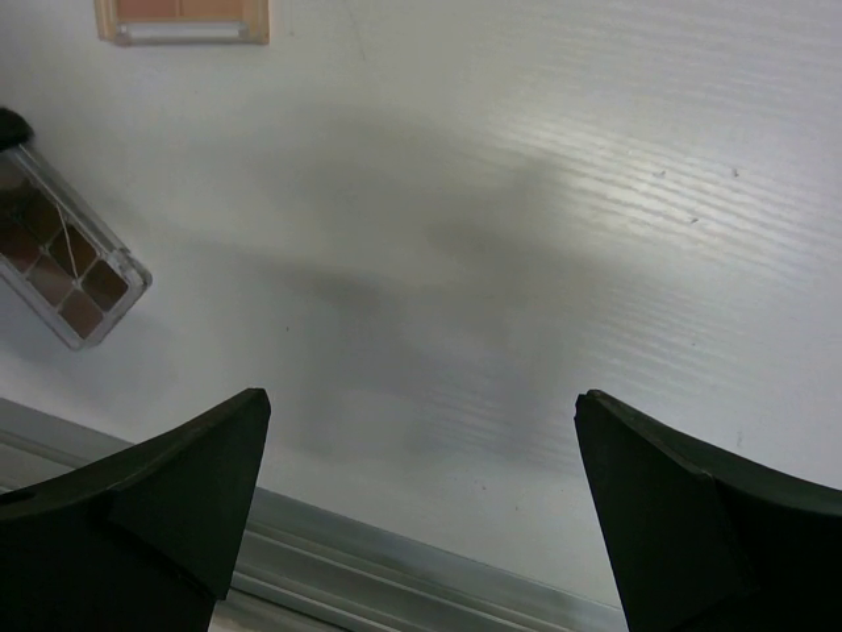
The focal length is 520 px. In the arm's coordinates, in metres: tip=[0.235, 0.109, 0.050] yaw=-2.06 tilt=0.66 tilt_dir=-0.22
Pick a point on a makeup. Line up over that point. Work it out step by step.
Makeup: at (126, 23)
Going straight down, the gripper lands at: (454, 339)
Gap right in the picture ~ -0.132 m
Gap up in the picture ~ 0.125 m
Picture right, in the arm's axes = (cos(yaw), sin(yaw)) = (cos(-2.06), sin(-2.06)) = (-0.470, -0.883)
Picture up, in the arm's axes = (-sin(yaw), cos(yaw)) = (0.883, -0.470)
Move = gap right * picture right + gap up * picture up = -0.132 * (-0.470, -0.883) + 0.125 * (0.883, -0.470) = (0.172, 0.058) m
Target = tip + move = (0.235, 0.109) + (0.172, 0.058) = (0.407, 0.167) m
Length of the move = sqrt(0.172**2 + 0.058**2) = 0.182 m
Already lined up (within 0.02 m)? 0.182 >= 0.02, so no
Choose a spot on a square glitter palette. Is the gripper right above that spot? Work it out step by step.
Square glitter palette: at (69, 266)
Going straight down, the gripper lands at: (454, 339)
Gap right in the picture ~ -0.178 m
Gap up in the picture ~ 0.026 m
Picture right, in the arm's axes = (cos(yaw), sin(yaw)) = (cos(-2.06), sin(-2.06)) = (-0.470, -0.883)
Picture up, in the arm's axes = (-sin(yaw), cos(yaw)) = (0.883, -0.470)
Move = gap right * picture right + gap up * picture up = -0.178 * (-0.470, -0.883) + 0.026 * (0.883, -0.470) = (0.107, 0.145) m
Target = tip + move = (0.235, 0.109) + (0.107, 0.145) = (0.342, 0.254) m
Length of the move = sqrt(0.107**2 + 0.145**2) = 0.180 m
Lined up (within 0.02 m)? 0.180 >= 0.02, so no
